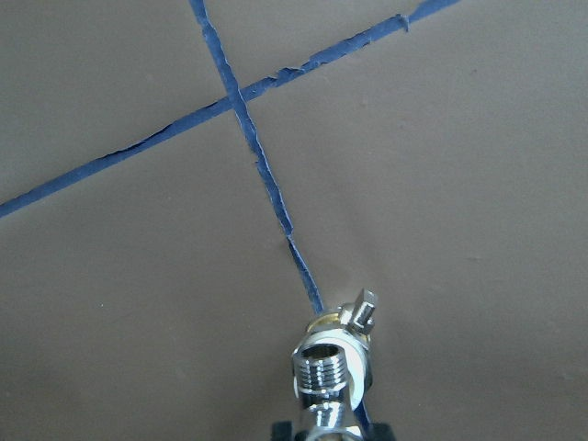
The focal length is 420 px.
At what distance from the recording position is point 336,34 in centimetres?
29.3

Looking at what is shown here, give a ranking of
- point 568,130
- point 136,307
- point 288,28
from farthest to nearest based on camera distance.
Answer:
point 136,307 > point 288,28 > point 568,130

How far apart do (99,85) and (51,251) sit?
0.436 feet

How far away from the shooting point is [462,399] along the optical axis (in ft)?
0.920

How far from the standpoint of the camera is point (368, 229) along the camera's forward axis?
0.290 m

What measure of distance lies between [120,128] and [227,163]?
0.088m

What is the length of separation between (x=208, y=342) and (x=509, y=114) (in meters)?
0.258

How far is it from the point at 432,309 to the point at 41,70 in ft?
1.123

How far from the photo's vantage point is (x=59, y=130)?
1.078 feet

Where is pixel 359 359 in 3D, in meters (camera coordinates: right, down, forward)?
(0.031, 0.068, 0.206)

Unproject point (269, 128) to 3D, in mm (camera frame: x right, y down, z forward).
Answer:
(-18, -64, 301)

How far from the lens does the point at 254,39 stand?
0.992ft

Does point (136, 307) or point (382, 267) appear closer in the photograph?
point (382, 267)

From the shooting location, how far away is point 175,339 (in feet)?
1.028

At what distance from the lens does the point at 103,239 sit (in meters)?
0.323

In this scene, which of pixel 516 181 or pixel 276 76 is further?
pixel 276 76

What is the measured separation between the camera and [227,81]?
30.6 cm

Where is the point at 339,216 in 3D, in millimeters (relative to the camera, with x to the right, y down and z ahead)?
(31, -2, 293)

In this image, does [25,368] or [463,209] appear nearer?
[463,209]

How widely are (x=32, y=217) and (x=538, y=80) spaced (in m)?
0.377

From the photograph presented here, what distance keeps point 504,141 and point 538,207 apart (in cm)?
4.8

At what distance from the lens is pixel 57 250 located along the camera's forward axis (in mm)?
329

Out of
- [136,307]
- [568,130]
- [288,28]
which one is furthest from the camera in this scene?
[136,307]
